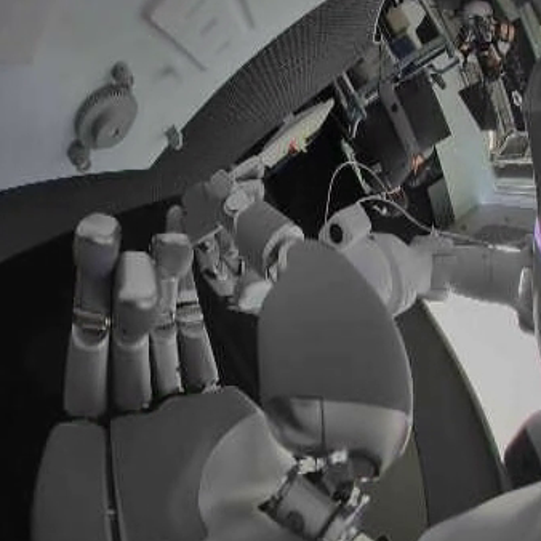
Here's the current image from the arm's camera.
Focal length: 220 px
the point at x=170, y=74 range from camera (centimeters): 15.9
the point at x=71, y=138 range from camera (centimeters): 11.8
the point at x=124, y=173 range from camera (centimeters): 24.7
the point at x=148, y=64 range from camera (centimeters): 12.8
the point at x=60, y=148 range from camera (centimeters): 11.3
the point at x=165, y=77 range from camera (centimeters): 15.8
